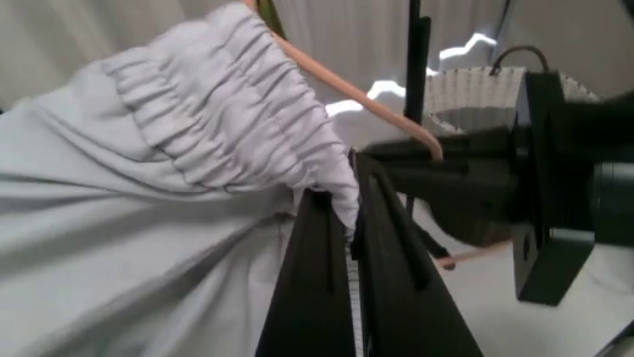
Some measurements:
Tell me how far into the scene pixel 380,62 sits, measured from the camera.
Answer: It's roughly 180.0 cm from the lens.
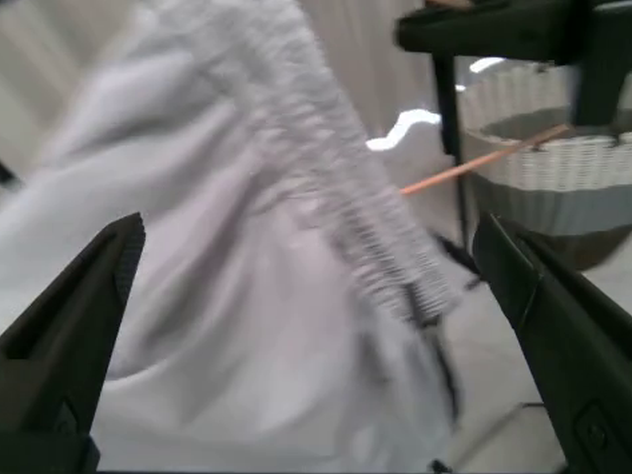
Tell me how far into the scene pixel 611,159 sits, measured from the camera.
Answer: It's roughly 92.2 cm from the lens.
